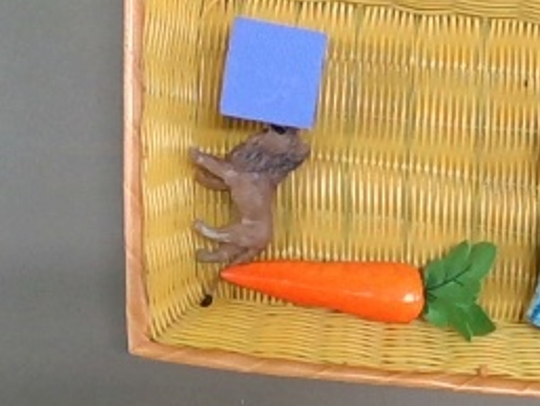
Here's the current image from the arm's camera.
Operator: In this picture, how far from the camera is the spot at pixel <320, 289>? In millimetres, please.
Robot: roughly 564 mm
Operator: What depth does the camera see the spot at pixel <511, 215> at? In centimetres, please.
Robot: roughly 56.6 cm
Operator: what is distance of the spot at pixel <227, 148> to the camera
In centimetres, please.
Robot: roughly 58.4 cm
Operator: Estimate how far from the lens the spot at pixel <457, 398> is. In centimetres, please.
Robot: roughly 57.8 cm
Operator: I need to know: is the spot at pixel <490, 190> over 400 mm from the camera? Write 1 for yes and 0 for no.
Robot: 1
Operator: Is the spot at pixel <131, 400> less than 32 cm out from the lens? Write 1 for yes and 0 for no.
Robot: 0
